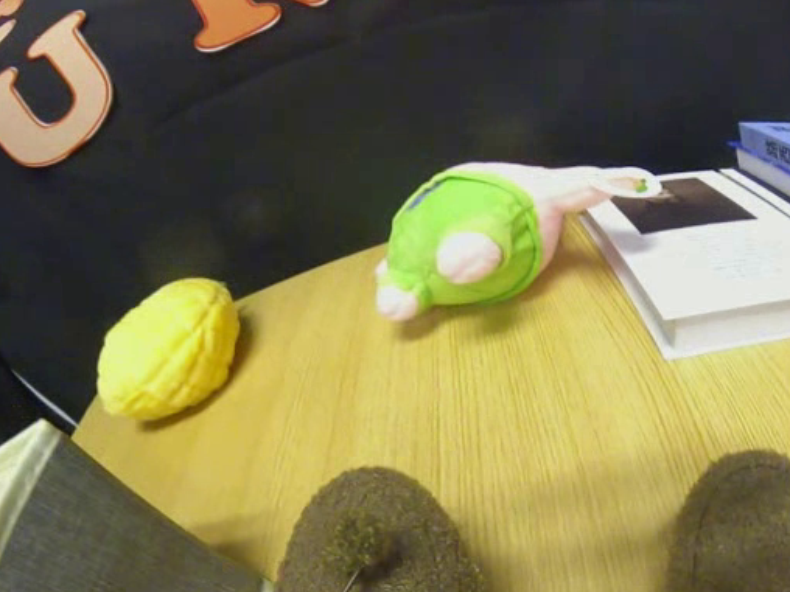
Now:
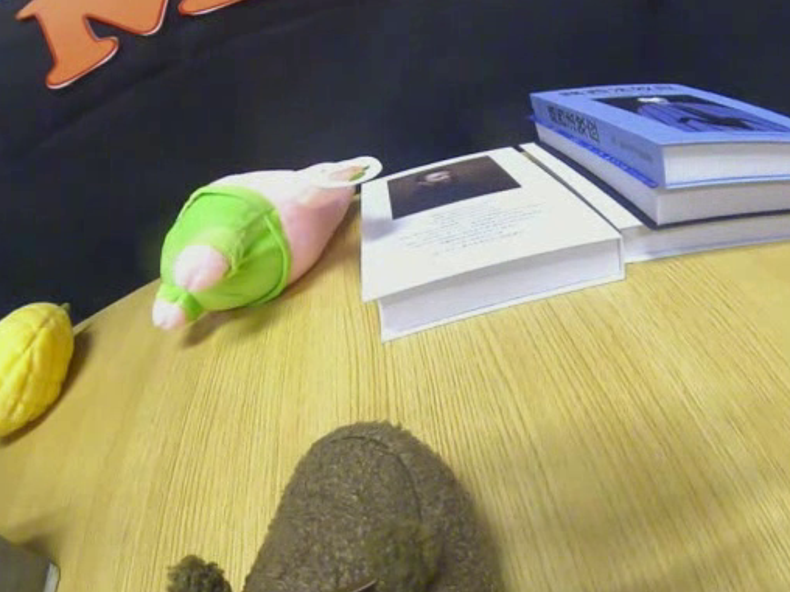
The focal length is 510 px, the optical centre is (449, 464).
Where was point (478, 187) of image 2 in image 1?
[713, 212]
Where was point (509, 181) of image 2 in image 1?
[740, 210]
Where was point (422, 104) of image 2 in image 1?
[597, 115]
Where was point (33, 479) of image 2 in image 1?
[206, 471]
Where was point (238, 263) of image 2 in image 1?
[508, 257]
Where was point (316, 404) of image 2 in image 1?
[612, 419]
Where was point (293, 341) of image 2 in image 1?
[552, 348]
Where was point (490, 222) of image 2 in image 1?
[752, 254]
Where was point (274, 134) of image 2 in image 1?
[449, 128]
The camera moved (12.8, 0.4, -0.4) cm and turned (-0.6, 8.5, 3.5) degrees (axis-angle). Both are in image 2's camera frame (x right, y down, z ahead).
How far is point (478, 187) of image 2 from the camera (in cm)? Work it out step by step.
In image 1: (713, 212)
Lens distortion: too large to triangulate
Estimated depth: about 35.6 cm
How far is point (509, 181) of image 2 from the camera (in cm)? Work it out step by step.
In image 1: (740, 210)
Lens distortion: too large to triangulate
Estimated depth: about 35.0 cm
